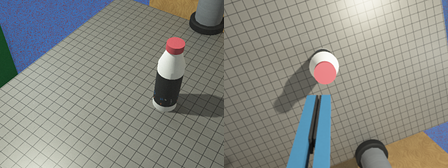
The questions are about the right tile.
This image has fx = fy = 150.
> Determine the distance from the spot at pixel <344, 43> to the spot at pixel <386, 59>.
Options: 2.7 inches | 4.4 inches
4.4 inches
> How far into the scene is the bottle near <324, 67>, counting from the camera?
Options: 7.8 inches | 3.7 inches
7.8 inches
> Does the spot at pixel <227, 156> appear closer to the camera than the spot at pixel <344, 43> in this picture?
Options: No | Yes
No
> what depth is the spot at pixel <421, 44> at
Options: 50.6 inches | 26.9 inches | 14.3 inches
14.3 inches
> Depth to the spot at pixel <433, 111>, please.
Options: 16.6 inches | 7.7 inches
16.6 inches
